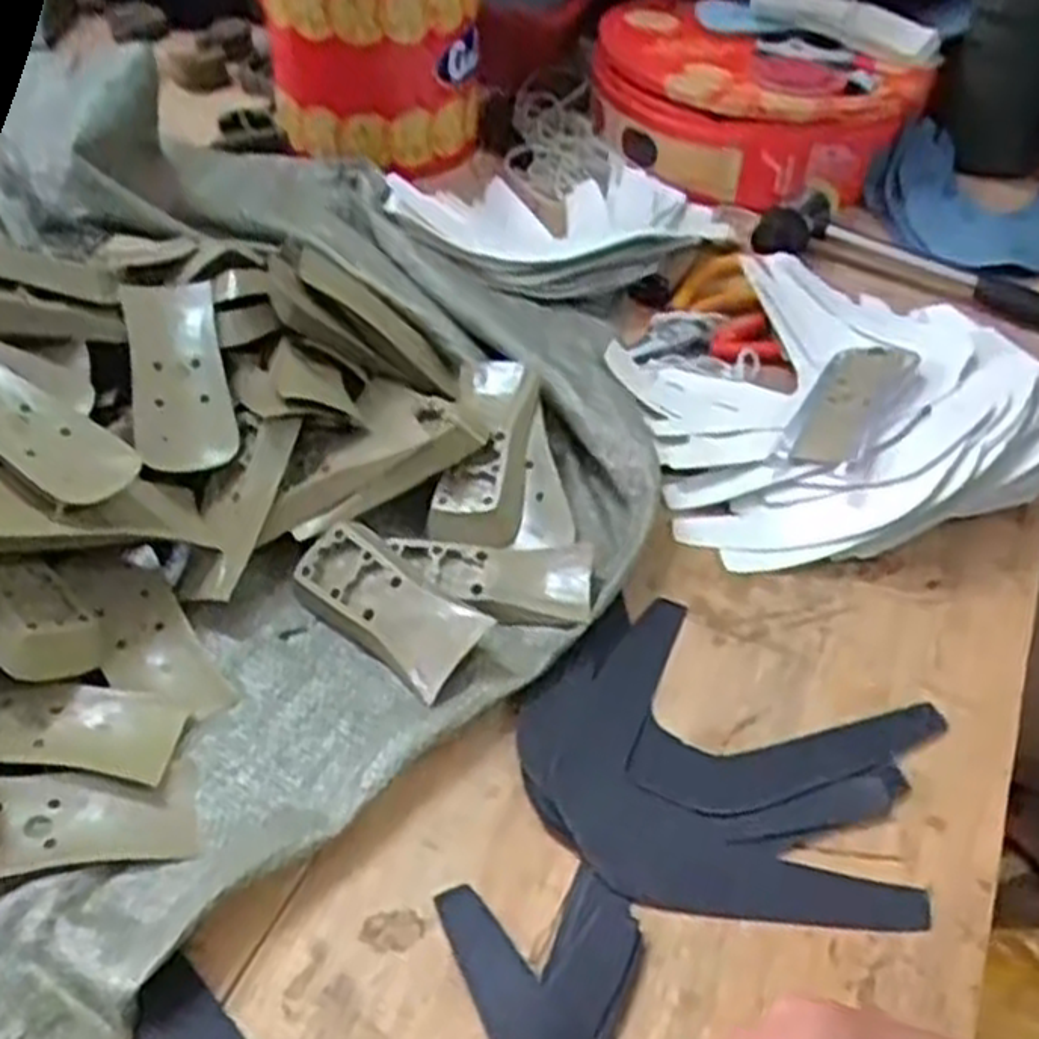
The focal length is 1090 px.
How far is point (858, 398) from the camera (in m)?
0.573
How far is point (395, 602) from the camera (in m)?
0.470
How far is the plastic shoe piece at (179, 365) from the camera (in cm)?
51.1
